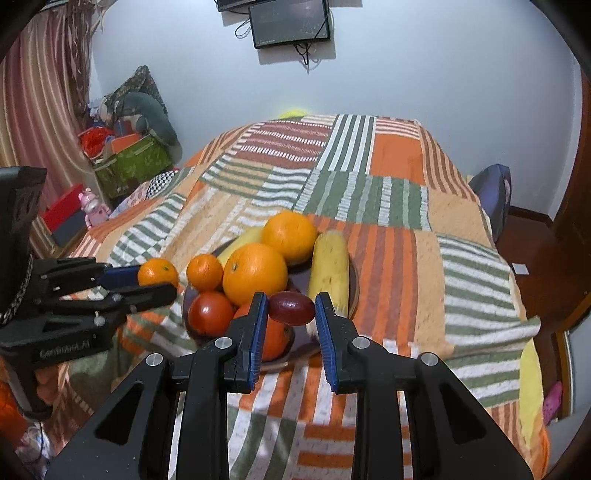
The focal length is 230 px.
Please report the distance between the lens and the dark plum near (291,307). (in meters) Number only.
0.111
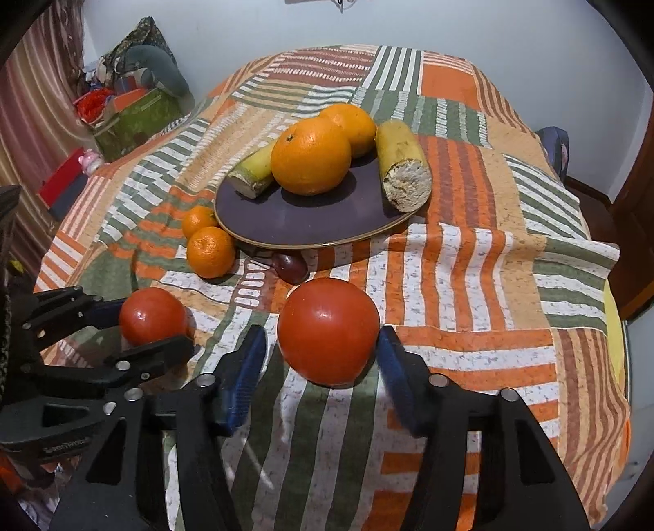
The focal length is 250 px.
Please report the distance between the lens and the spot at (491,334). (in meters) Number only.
0.124
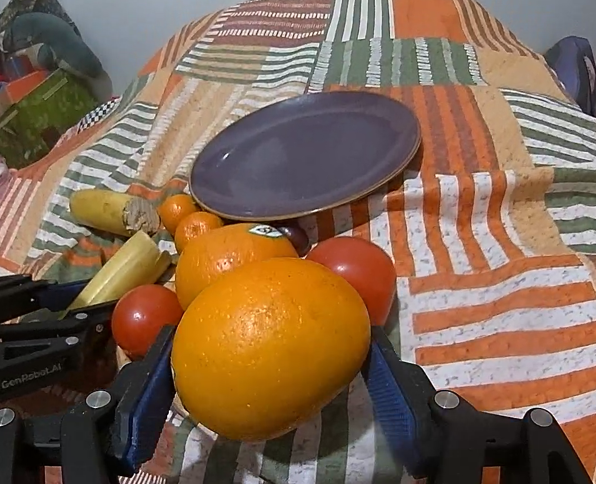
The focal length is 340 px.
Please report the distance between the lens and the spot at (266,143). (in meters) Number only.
0.303
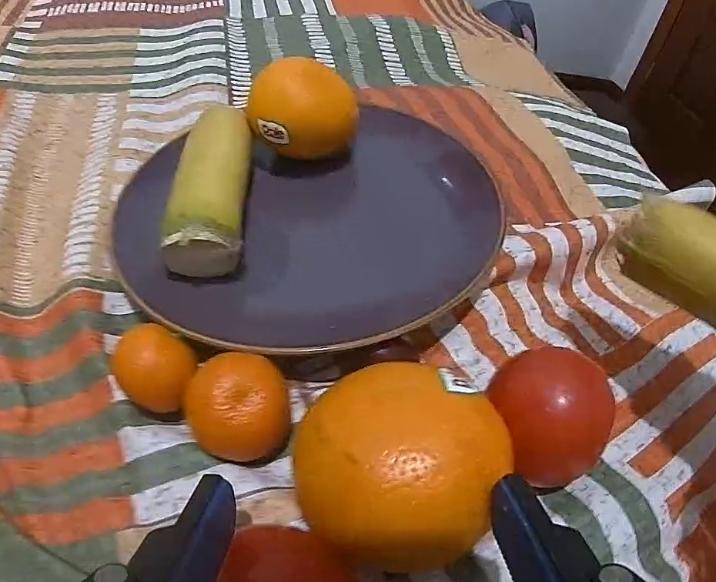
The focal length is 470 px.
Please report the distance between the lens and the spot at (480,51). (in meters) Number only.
0.443
